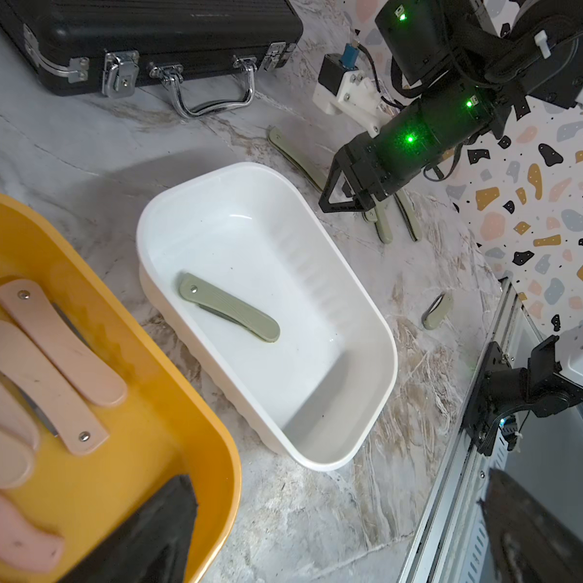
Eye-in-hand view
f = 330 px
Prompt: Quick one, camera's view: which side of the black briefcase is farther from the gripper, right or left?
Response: Left.

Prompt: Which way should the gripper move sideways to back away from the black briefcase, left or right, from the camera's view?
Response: Right.

